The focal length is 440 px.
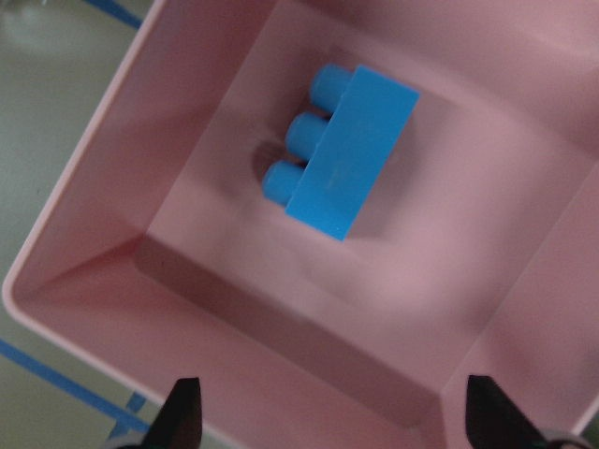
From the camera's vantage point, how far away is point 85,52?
29.0 cm

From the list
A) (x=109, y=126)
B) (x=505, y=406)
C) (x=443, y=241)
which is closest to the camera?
(x=505, y=406)

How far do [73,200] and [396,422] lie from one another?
247 mm

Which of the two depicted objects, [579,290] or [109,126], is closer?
[109,126]

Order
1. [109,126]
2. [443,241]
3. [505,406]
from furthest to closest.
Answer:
1. [443,241]
2. [109,126]
3. [505,406]

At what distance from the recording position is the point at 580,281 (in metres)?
0.248

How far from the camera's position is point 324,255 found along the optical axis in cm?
28.6

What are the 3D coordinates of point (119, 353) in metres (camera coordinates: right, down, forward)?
(-0.089, 0.062, 0.208)

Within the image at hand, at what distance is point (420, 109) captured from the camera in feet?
0.883

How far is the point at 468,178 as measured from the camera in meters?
0.272

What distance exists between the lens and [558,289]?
257 mm

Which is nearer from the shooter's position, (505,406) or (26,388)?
(505,406)

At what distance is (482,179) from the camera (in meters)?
0.272

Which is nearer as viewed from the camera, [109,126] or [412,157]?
[109,126]

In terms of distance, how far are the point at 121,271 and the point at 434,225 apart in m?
0.201

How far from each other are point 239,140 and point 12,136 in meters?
0.159

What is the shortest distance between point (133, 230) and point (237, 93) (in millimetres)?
109

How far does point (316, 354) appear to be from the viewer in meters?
0.295

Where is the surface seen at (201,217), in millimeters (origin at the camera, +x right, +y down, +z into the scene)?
(-69, -4, 287)

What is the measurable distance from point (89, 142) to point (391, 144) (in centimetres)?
15.4

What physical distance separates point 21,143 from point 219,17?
6.88 inches

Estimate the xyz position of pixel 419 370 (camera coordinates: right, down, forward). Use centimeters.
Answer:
(7.6, 9.9, 29.4)

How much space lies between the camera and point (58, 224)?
0.653 ft
